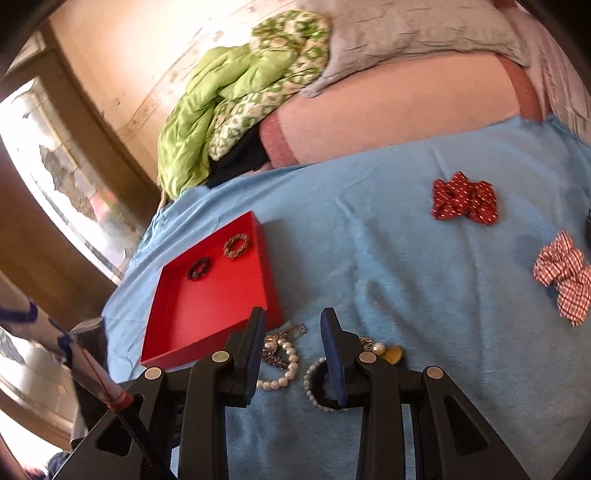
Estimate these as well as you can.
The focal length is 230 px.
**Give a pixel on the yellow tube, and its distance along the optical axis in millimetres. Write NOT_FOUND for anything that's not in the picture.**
NOT_FOUND

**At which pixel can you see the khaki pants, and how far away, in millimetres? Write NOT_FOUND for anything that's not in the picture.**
NOT_FOUND

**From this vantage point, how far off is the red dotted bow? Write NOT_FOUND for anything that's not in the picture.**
approx. 194 millimetres

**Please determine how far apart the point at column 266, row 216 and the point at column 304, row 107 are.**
approx. 303 millimetres

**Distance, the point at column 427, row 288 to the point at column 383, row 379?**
approx. 166 millimetres

